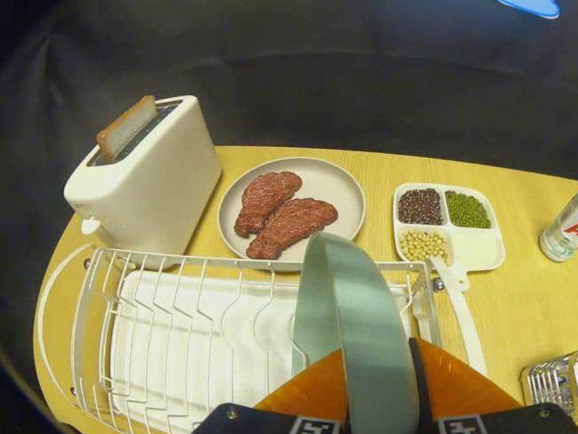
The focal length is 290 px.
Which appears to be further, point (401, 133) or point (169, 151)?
point (401, 133)

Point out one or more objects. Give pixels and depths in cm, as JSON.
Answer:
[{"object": "light wooden table", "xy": [562, 307], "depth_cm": 24.2}, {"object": "dish rack", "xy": [171, 341], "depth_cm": 30.0}, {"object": "green plate", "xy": [357, 325], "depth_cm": 9.0}]

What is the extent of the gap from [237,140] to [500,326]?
2.075 ft

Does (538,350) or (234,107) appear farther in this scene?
(234,107)

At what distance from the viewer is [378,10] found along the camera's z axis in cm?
35.8

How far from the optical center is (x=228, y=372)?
10.64 inches

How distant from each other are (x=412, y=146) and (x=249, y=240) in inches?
16.71

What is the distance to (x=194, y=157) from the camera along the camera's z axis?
0.393 meters

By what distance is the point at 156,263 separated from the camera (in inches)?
13.43

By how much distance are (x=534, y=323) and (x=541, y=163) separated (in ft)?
1.708

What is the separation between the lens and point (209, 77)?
0.514m

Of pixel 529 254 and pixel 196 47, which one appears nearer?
pixel 529 254

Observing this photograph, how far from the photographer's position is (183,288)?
0.343 meters

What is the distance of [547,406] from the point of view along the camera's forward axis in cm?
4.1

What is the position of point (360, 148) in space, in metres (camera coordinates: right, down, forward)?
(0.148, -0.173, 0.608)

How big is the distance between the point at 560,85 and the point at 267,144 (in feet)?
2.164

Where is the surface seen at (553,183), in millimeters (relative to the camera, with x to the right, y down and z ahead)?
(523, -91, 409)

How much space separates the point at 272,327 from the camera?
0.299m
